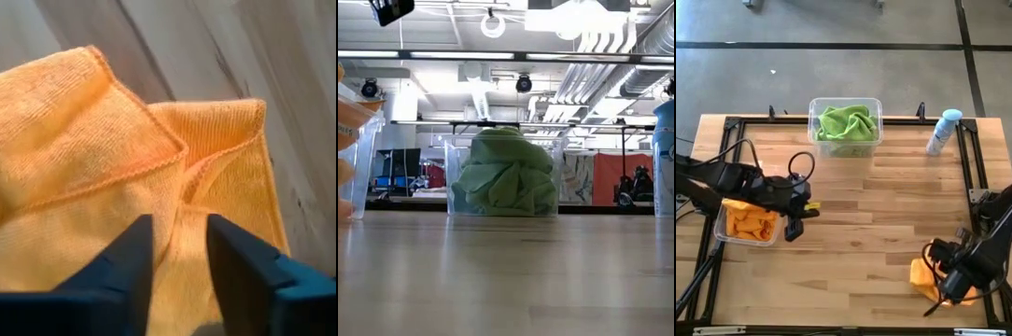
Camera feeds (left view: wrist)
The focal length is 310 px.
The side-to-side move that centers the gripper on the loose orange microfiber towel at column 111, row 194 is 3 centimeters left.
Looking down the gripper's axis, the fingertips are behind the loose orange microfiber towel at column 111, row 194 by 5 centimeters.
